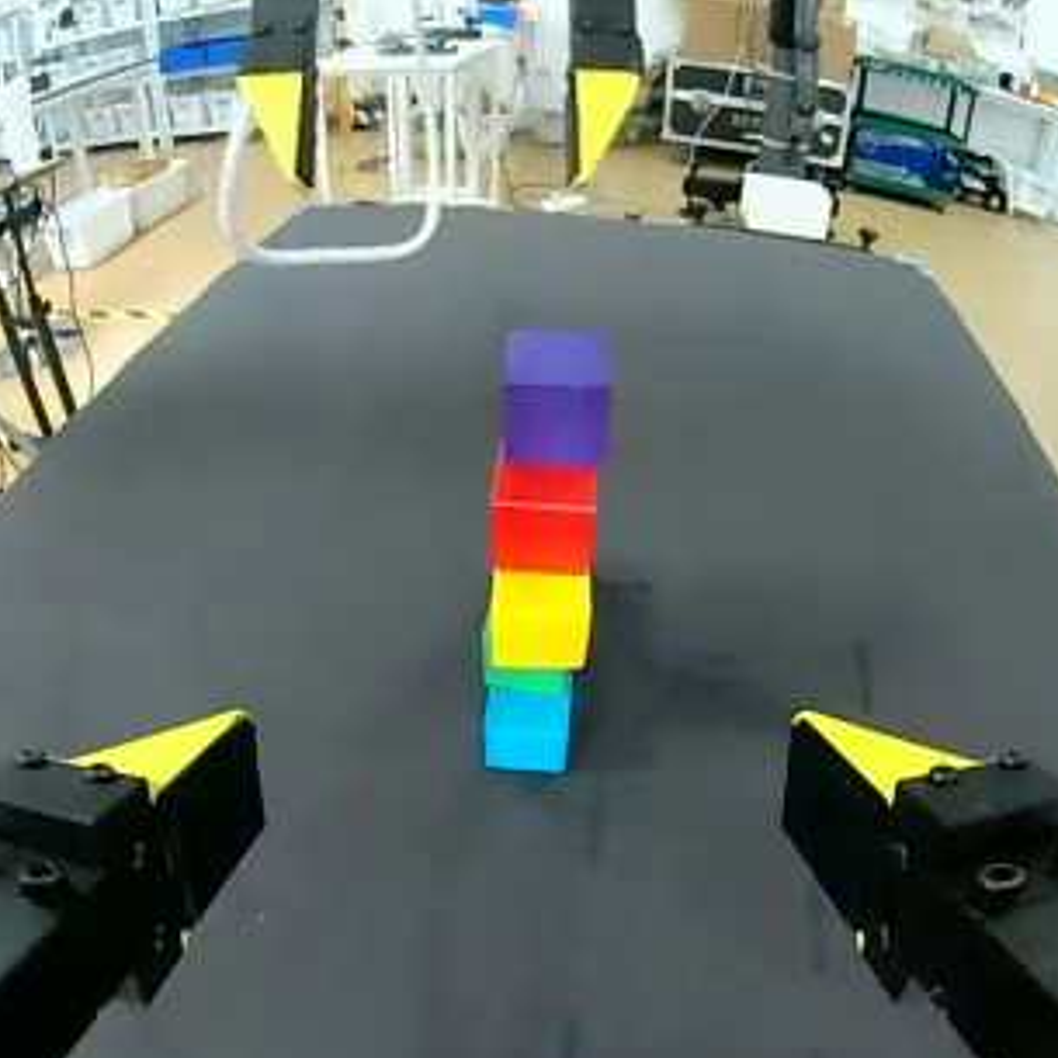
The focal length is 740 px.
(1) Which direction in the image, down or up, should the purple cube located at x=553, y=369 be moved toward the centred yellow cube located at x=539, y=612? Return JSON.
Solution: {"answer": "down"}
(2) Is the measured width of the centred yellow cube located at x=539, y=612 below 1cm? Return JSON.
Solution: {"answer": false}
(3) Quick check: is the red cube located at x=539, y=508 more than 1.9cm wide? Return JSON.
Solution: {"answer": true}
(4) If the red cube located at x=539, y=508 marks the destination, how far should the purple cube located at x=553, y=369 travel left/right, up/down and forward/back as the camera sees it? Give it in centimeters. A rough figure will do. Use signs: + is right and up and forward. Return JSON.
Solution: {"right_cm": 0, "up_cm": -4, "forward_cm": 0}
